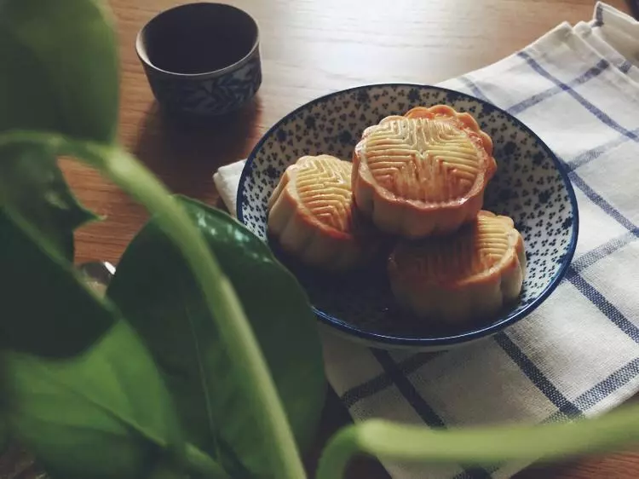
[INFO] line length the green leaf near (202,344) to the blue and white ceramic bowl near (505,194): 10.6 inches
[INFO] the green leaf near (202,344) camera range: 13.1 inches
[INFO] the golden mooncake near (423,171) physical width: 2.7 inches
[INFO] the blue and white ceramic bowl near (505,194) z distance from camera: 22.0 inches
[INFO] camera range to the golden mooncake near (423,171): 19.3 inches
